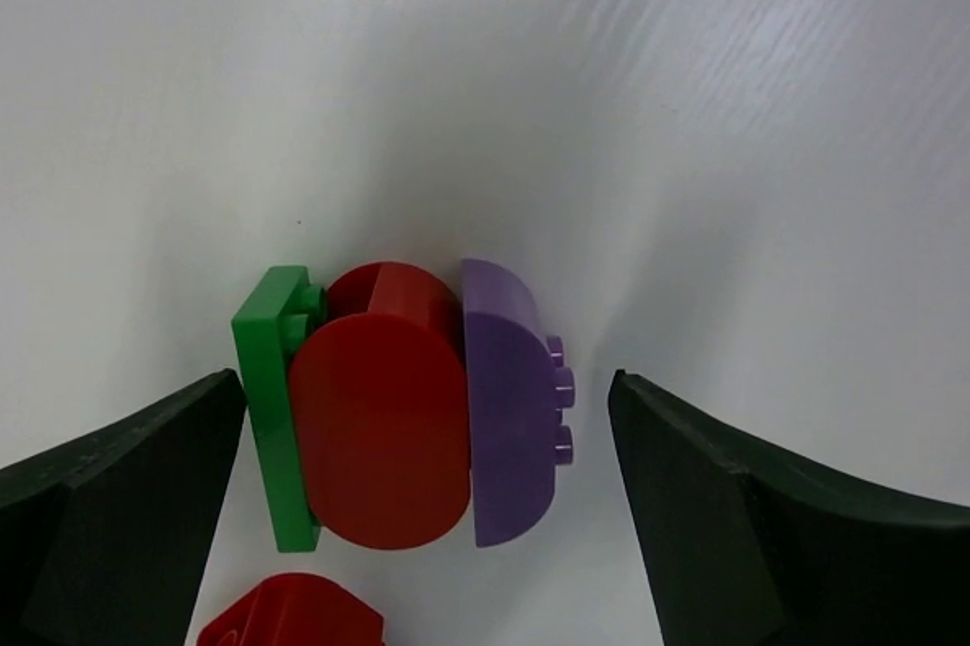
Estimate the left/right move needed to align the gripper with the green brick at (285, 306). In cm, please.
3.0 cm to the left.
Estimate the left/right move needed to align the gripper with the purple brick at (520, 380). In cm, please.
2.1 cm to the right.
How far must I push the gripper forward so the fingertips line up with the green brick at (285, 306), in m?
Approximately 0.008 m.
